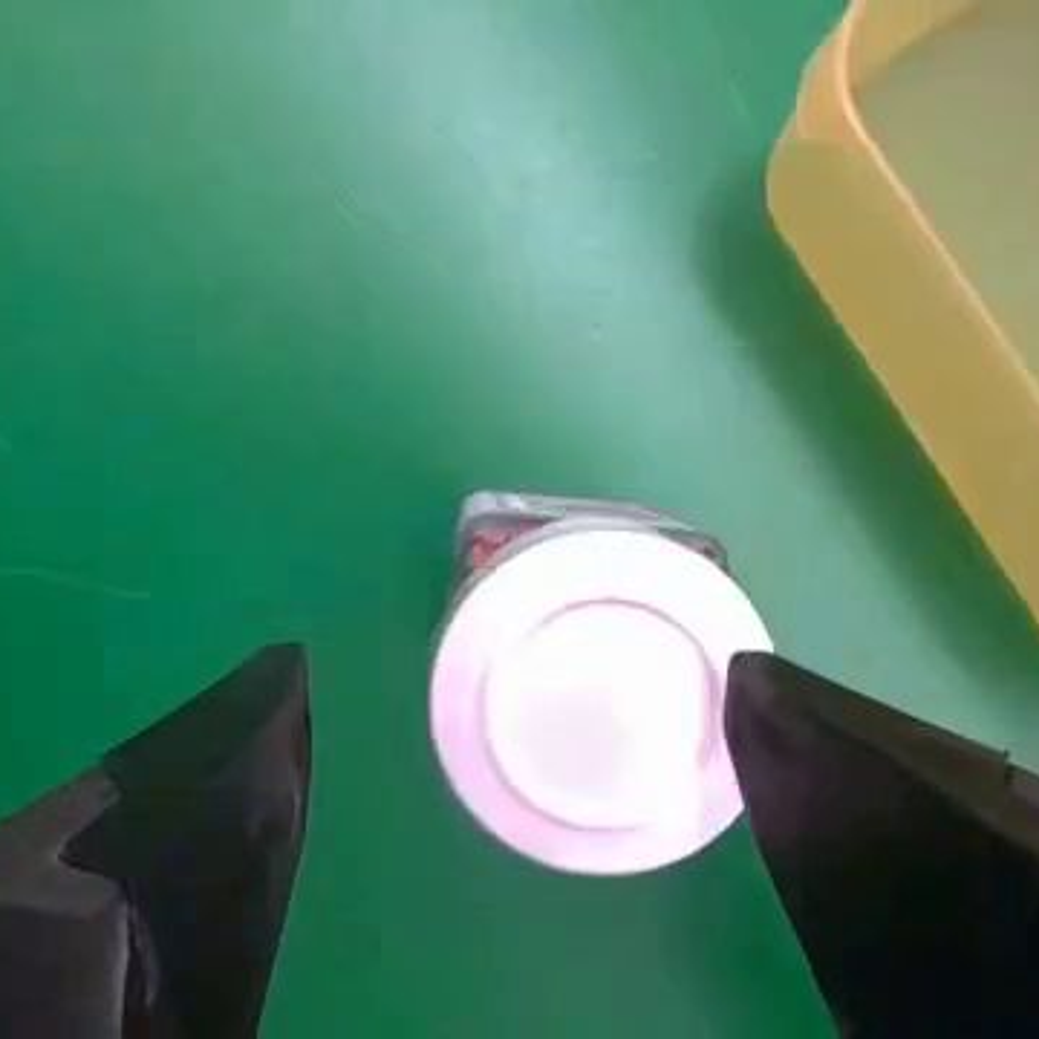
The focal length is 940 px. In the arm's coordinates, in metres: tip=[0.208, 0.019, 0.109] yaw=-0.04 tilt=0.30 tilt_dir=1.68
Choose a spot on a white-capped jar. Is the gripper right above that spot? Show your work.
White-capped jar: pixel (595, 722)
Where the gripper would land: (529, 680)
Error right in the picture ≈ 0.008 m
Error up in the picture ≈ -0.006 m
Picture right, in the arm's axes = (cos(yaw), sin(yaw)) = (cos(-0.04), sin(-0.04)) = (0.999, -0.040)
Picture up, in the arm's axes = (-sin(yaw), cos(yaw)) = (0.040, 0.999)
Move = error right × picture right + error up × picture up = 0.008 × (0.999, -0.040) + (-0.006) × (0.040, 0.999) = (0.008, -0.006) m
New position = tip + move = (0.208, 0.019) + (0.008, -0.006) = (0.216, 0.013) m
Length of the move = √(0.008² + (-0.006)²) = 0.010 m
Lined up (within 0.02 m)? 0.010 < 0.02, so yes
